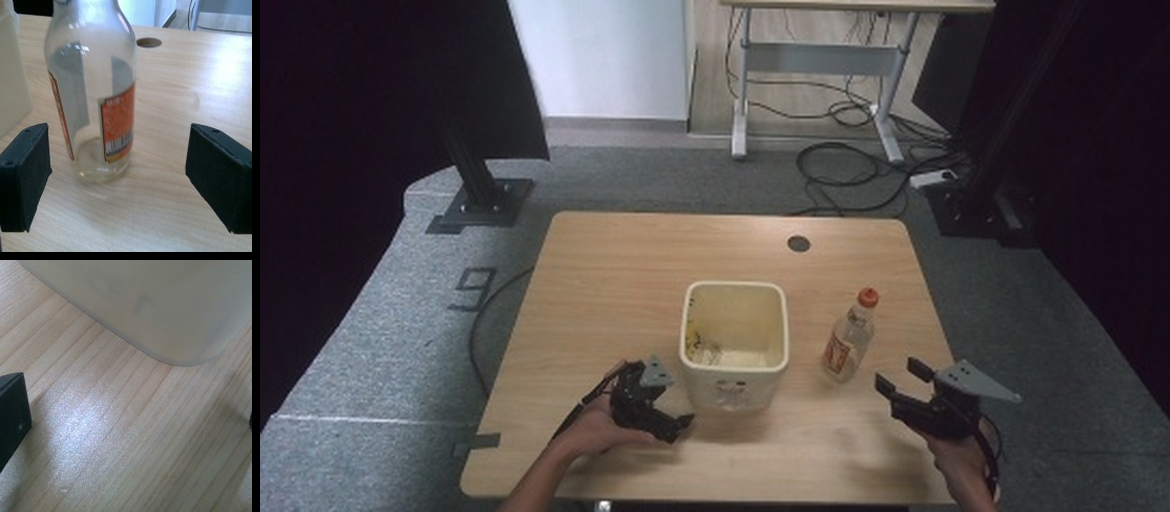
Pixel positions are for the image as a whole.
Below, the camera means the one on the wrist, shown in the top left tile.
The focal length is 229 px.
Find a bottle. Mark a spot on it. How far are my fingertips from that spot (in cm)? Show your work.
Where the fingertips would meet: at (116, 139), depth ≈ 11.2 cm
Bottle: at (94, 88), depth ≈ 14.2 cm
Ahead = object depth - fingertip depth = 14.2 - 11.2 = 3.0 cm
Right of the fingertips ≈ -1.2 cm
Down from the fingertips ≈ -3.0 cm
Straight-line distance = √(ahead² + right² + down²) = √(3.0² + (-1.2)² + (-3.0)²) = 4.4 cm
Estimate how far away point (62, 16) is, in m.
0.13
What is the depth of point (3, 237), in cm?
17.9
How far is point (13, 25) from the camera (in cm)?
23.2
